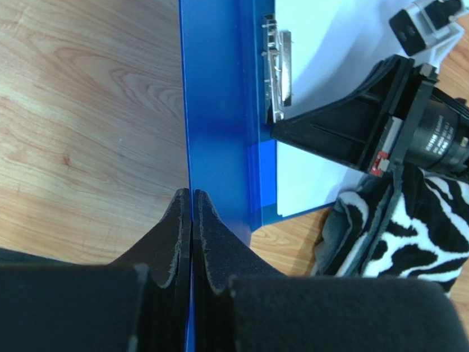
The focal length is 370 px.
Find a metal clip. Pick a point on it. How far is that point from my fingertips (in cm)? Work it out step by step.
Where the fingertips would meet: pixel (192, 200), depth ~ 14.9 cm
Metal clip: pixel (277, 38), depth ~ 32.0 cm
Forward = object depth - fingertip depth = 32.0 - 14.9 = 17.1 cm
Right of the fingertips ~ 7.4 cm
Down from the fingertips ~ -12.0 cm
Straight-line distance = sqrt(forward**2 + right**2 + down**2) = sqrt(17.1**2 + 7.4**2 + (-12.0)**2) = 22.2 cm
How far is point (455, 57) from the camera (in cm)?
42.2
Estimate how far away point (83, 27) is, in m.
0.271
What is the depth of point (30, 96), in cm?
27.2
